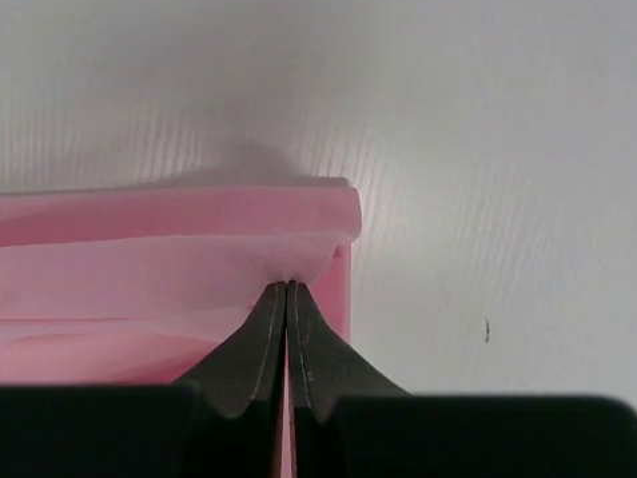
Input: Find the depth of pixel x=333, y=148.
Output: Roughly 240 millimeters from the viewpoint.
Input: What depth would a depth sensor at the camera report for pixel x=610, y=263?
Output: It's roughly 278 millimeters from the lens.
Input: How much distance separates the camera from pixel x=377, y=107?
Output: It's about 239 millimeters away.
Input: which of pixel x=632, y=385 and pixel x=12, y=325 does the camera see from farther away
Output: Pixel x=632, y=385.
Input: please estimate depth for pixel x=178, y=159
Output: Roughly 230 millimeters from the viewpoint.
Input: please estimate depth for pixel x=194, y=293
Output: Estimated at 218 millimeters.
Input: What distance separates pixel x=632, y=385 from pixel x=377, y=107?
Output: Straight line: 214 millimeters.
